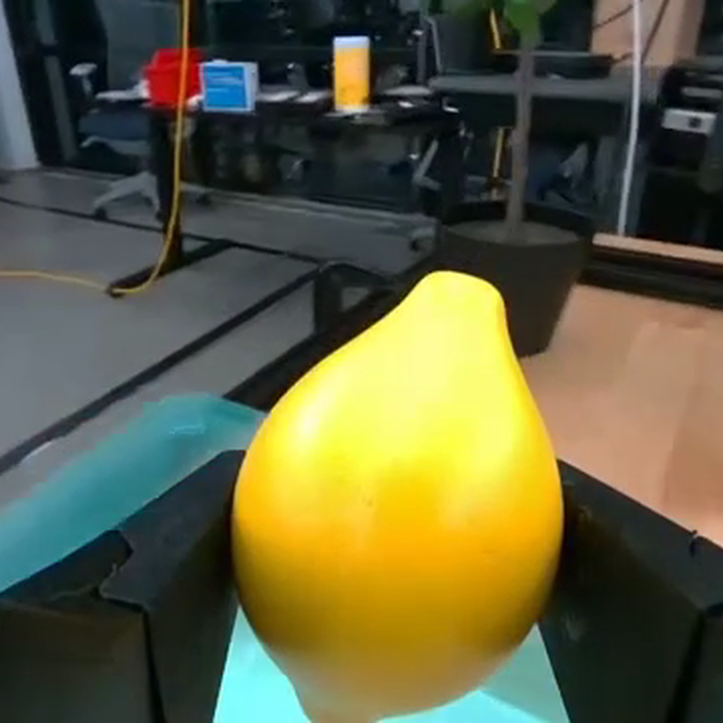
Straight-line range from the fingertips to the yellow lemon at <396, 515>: 1.4 inches.
